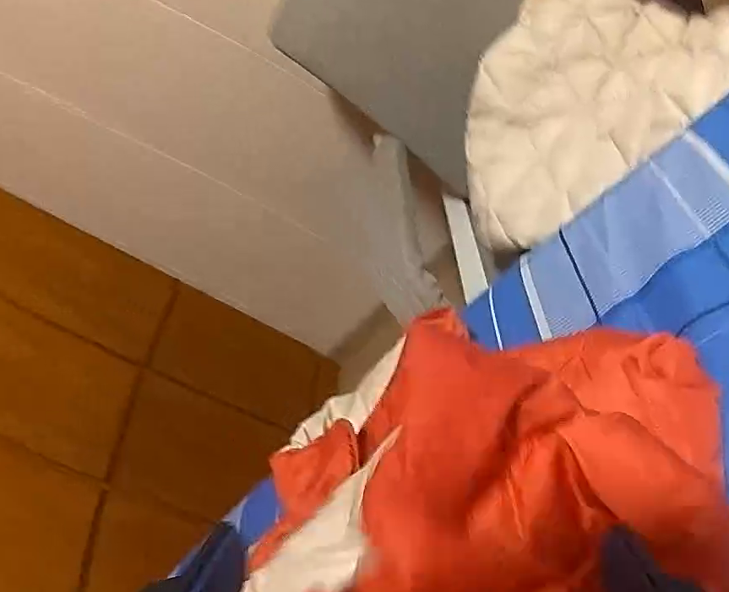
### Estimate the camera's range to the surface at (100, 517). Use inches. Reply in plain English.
42.1 inches from the camera.

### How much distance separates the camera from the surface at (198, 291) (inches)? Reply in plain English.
68.1 inches, roughly.

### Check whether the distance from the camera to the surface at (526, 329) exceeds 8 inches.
Yes

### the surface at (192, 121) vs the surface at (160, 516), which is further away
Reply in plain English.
The surface at (192, 121) lies farther out.

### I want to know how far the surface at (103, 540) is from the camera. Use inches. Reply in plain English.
About 40.8 inches from the camera.

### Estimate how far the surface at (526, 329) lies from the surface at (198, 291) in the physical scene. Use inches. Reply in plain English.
~60.1 inches

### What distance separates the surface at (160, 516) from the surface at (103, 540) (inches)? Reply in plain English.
Close to 6.9 inches.

